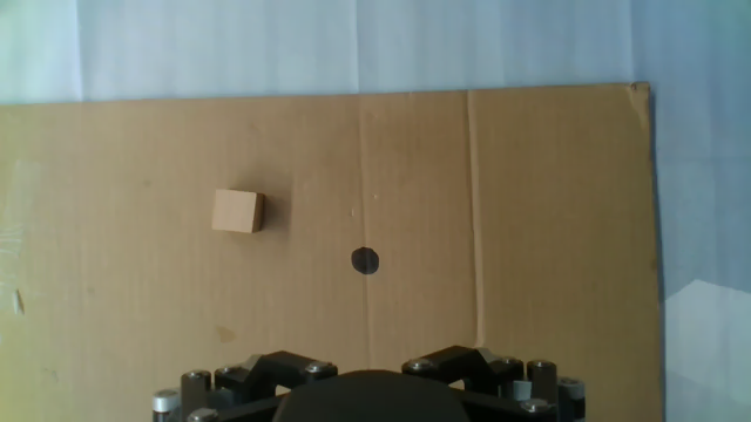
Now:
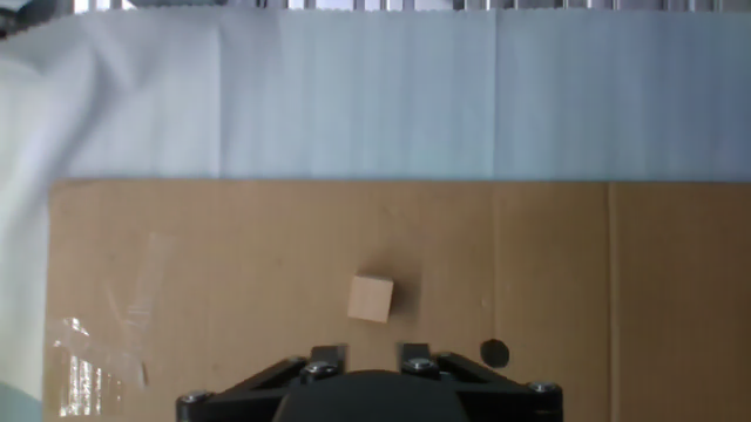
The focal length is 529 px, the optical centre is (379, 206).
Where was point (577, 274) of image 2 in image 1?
[441, 180]
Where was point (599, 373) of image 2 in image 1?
[463, 272]
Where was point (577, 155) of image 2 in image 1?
[439, 65]
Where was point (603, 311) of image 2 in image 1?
[466, 213]
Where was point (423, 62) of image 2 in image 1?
out of view
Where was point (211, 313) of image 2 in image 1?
[83, 237]
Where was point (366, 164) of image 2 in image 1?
[232, 83]
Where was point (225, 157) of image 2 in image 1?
[89, 80]
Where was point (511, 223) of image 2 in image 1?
[376, 134]
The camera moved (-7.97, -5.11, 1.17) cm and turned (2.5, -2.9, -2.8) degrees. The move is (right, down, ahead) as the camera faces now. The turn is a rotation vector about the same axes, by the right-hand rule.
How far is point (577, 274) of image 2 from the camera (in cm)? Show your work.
Same point in image 1: (441, 180)
Lens distortion: small
Corrected for the turn = (441, 180) rotated by (-2.5, 2.9, 2.8) degrees = (469, 207)
Shift in x = 469 - 577 = -108 px
Pixels from centre = 469 - 379 = 90 px
Depth = (focal length * move right - pixels from centre * move ahead) / shift = (529 * (-7.97) - 90 * 1.17) / (-108) = (-4216.13 - 105.3) / (-108) = -4321.43 / (-108) = 40.0 cm
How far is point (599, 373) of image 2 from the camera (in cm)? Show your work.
Same point in image 1: (463, 272)
Lens distortion: small
Corrected for the turn = (463, 272) rotated by (-2.5, 2.9, 2.8) degrees = (487, 301)
Shift in x = 487 - 599 = -112 px
Pixels from centre = 487 - 379 = 108 px
Depth = (focal length * move right - pixels from centre * move ahead) / shift = (529 * (-7.97) - 108 * 1.17) / (-112) = (-4216.13 - 126.36) / (-112) = -4342.49 / (-112) = 38.8 cm
